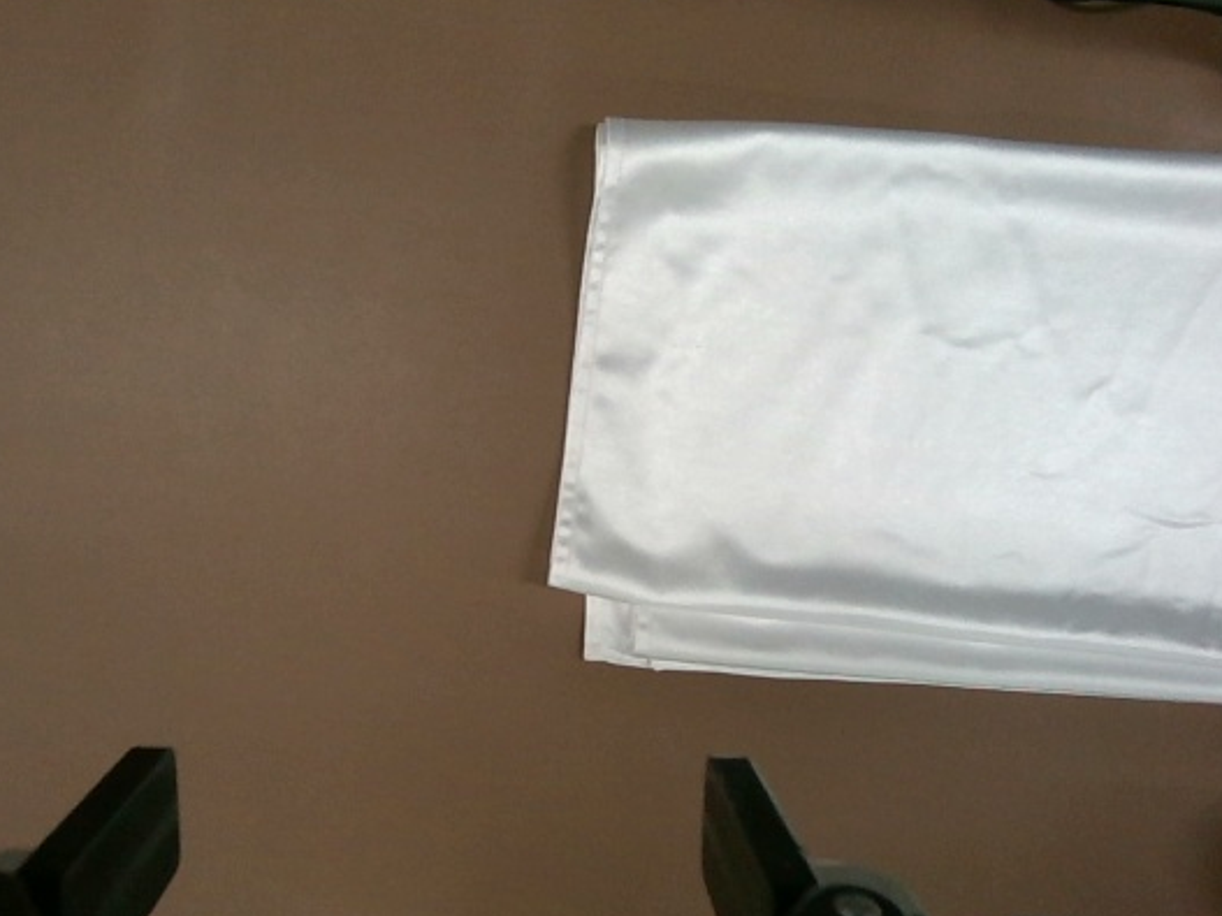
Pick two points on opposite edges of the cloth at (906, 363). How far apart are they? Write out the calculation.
Physical size ≈ 35.6 cm
Endpoints: (887, 681), (920, 137)
Apparent size = sqrt((920 - 887)^2 + (681 - 137)^2) = 545 px
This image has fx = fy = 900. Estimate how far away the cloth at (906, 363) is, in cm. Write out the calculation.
Depth = focal length * physical size / apparent size = 900 * 35.6 / 545 = 58.8 cm
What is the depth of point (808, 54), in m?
0.59
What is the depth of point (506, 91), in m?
0.59
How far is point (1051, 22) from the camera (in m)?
0.59
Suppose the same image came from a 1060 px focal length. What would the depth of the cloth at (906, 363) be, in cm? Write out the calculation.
Depth = focal length * physical size / apparent size = 1060 * 35.6 / 545 = 69.2 cm
